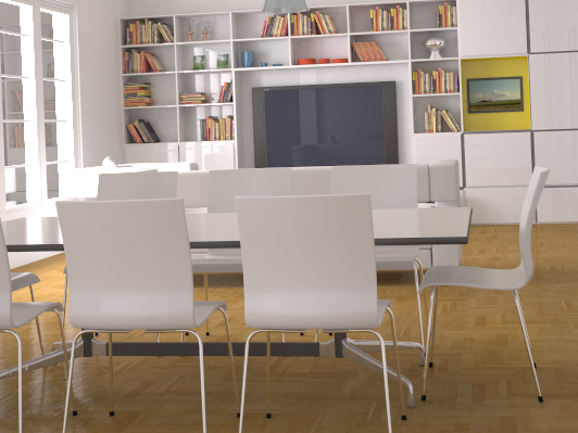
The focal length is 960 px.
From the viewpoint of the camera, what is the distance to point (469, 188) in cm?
1044

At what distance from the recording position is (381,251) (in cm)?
525

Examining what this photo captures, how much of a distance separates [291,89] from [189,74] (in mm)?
1256

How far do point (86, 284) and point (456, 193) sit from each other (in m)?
3.72

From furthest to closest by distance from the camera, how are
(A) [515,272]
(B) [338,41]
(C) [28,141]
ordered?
(B) [338,41], (C) [28,141], (A) [515,272]

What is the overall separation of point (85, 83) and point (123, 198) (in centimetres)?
488

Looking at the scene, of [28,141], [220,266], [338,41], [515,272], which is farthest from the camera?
[338,41]

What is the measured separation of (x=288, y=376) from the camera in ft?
15.0

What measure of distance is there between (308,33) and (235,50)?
2.90 feet

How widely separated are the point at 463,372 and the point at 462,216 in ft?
2.38

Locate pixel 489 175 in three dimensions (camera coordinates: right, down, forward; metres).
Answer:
(2.17, -0.45, 10.36)

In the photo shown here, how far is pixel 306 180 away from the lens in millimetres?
6889

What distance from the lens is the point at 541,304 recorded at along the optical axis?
5972 mm

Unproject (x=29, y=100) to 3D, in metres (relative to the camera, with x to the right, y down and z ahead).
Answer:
(-2.42, -1.09, 9.02)

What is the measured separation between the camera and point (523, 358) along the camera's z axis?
4.69 m

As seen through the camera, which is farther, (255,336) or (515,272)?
(255,336)

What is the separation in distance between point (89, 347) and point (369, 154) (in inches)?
261

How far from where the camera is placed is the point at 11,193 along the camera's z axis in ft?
28.5

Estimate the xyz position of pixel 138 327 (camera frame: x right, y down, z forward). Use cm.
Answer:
(-54, 39, 353)

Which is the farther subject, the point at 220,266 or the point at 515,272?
the point at 220,266

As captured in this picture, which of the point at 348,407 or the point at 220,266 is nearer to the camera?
the point at 348,407

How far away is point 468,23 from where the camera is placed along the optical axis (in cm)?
1023

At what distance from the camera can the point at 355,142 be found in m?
10.8
